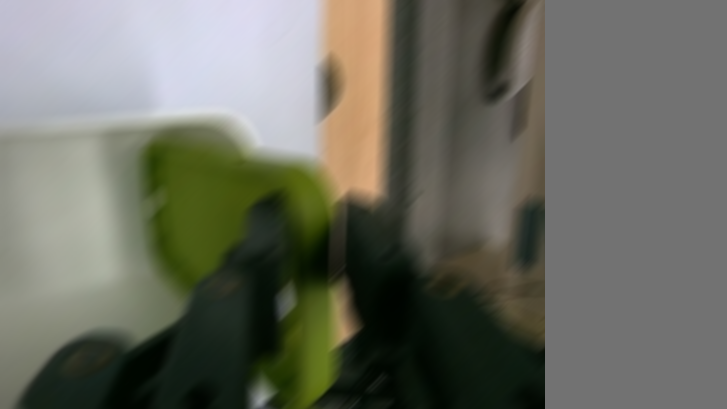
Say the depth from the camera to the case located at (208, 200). 6.6 inches.
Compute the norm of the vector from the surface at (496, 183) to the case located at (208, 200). 75.5 inches.
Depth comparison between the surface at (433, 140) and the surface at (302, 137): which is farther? The surface at (433, 140).
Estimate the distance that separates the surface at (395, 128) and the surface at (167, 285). 47.8 inches.
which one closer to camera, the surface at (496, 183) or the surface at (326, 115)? The surface at (326, 115).
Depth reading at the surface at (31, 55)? 7.0 inches.
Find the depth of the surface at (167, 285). 8.8 inches.
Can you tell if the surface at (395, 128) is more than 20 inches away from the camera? Yep.
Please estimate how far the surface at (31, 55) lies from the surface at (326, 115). 8.3 inches.
